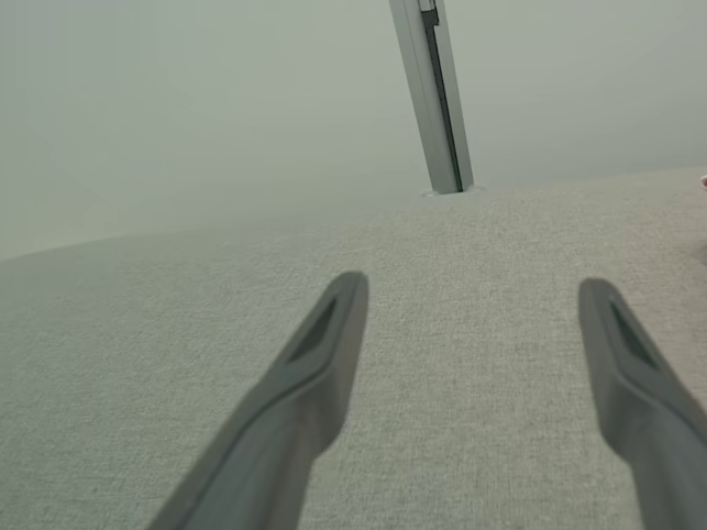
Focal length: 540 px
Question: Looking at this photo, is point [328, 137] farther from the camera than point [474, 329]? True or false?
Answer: True

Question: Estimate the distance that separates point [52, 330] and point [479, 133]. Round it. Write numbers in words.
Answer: Fifty-four centimetres

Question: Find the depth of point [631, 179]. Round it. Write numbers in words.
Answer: Forty-one centimetres

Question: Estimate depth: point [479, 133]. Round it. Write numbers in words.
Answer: Seventy-three centimetres

